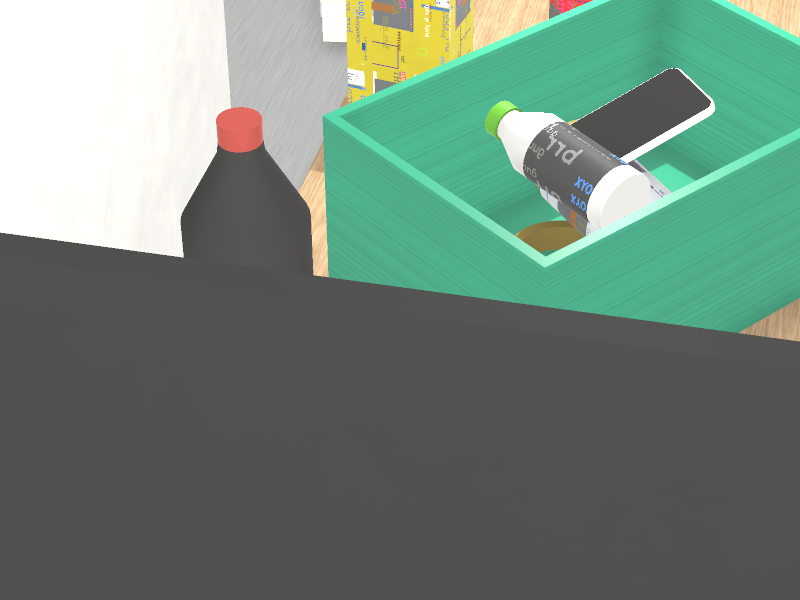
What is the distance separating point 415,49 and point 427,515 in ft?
2.723

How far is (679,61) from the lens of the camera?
1744 mm

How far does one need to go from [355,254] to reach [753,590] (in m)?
0.668

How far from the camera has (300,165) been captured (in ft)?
9.435

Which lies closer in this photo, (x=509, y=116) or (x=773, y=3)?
(x=509, y=116)

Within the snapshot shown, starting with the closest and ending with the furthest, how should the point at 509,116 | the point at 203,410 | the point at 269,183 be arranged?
1. the point at 203,410
2. the point at 269,183
3. the point at 509,116

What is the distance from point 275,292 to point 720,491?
9.24 inches

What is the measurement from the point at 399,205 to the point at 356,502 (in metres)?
0.526

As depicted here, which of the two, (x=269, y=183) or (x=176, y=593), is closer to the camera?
(x=176, y=593)

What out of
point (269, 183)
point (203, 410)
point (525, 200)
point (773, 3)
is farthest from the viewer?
point (773, 3)

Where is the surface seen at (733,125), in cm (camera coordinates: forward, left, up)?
(172.0, -29.4, 15.4)

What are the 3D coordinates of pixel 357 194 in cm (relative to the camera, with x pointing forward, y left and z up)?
(154.1, 3.4, 8.3)

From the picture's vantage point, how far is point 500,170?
169.6cm

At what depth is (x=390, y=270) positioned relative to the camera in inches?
60.91

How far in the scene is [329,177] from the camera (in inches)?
61.65

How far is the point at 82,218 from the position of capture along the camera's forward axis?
7.347 feet

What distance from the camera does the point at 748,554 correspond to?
3.153ft

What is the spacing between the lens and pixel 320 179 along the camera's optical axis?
1.768 m

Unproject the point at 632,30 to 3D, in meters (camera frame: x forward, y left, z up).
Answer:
(1.720, -0.205, 0.238)

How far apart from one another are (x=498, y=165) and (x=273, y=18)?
1600 mm

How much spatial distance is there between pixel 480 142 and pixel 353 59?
0.190 m

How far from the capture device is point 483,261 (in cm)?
143.5

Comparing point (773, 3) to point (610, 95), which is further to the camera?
point (773, 3)
